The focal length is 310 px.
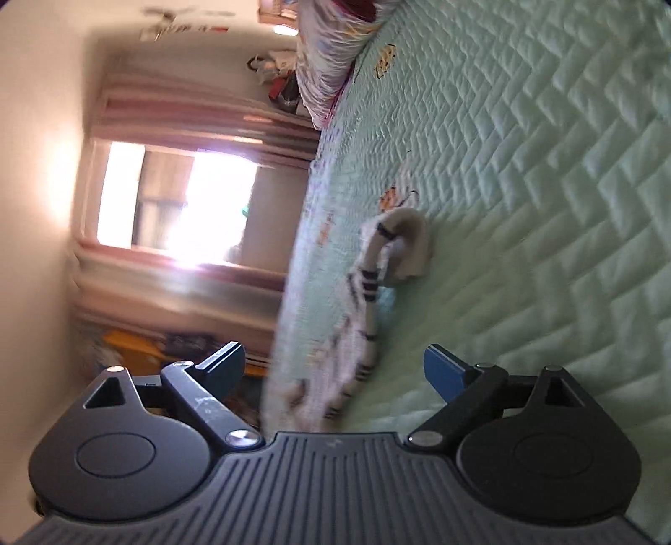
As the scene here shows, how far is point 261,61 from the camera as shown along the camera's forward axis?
6.473 ft

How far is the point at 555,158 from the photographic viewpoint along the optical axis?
0.10m

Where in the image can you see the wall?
(184,18)

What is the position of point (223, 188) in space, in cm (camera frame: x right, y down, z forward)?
(-105.8, -78.6, 274.9)

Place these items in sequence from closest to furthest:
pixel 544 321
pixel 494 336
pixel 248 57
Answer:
pixel 544 321 → pixel 494 336 → pixel 248 57

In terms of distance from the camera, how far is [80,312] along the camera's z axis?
7.150 feet

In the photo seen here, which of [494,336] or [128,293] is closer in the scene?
[494,336]

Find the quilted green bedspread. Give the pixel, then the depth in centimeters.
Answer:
(524, 176), 12.6 centimeters

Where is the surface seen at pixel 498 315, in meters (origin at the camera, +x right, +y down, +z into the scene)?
(0.076, 0.021, 0.132)

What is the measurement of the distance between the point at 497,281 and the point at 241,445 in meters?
0.13

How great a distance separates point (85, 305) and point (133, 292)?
0.60 meters

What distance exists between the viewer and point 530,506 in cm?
3.2

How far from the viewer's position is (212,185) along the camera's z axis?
2744mm

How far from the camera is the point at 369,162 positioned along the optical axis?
1.415 ft

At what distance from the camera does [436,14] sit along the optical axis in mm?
249

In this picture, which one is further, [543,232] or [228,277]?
[228,277]

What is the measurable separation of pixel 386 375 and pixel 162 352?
2.43 m

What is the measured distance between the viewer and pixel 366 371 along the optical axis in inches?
10.77

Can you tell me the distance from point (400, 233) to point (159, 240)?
3138mm
